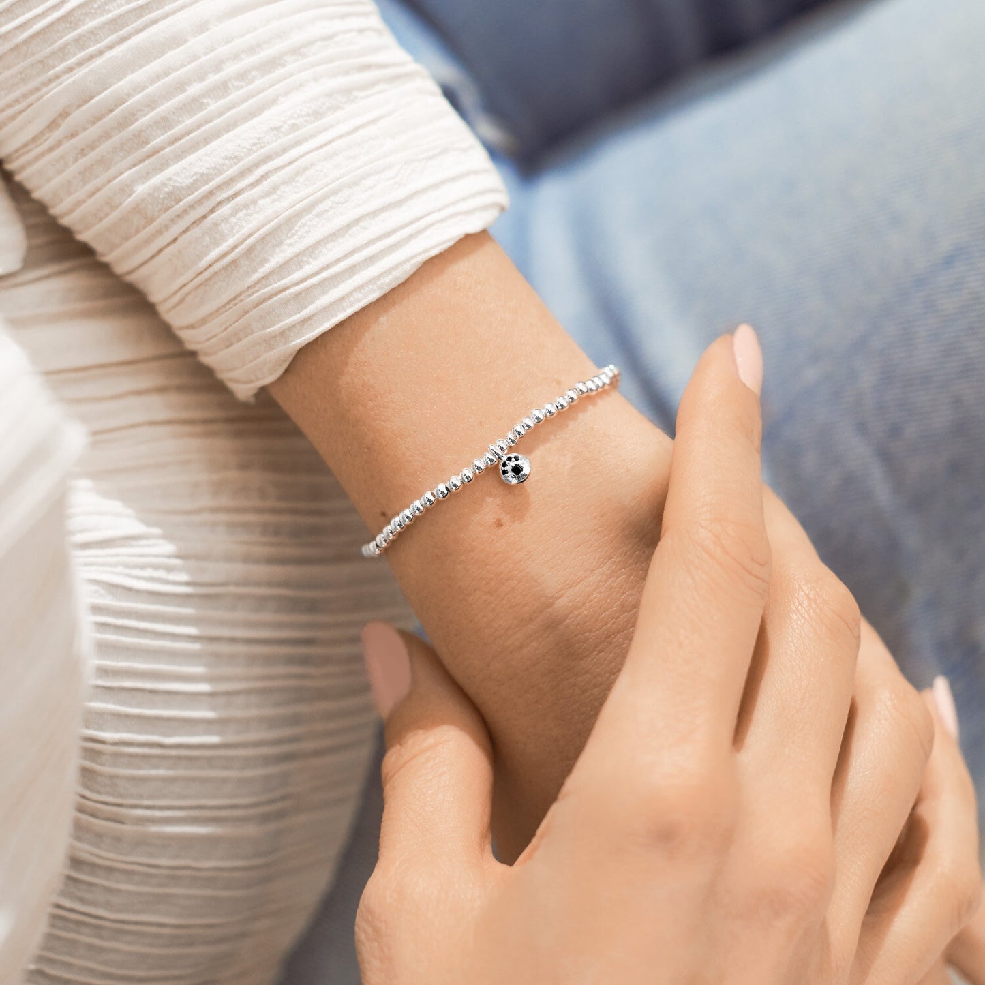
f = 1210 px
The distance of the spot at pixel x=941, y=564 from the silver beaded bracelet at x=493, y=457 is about 4.7 inches.
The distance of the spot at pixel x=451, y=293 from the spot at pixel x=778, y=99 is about 4.5 inches.
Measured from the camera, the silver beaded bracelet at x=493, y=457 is 8.4 inches away.
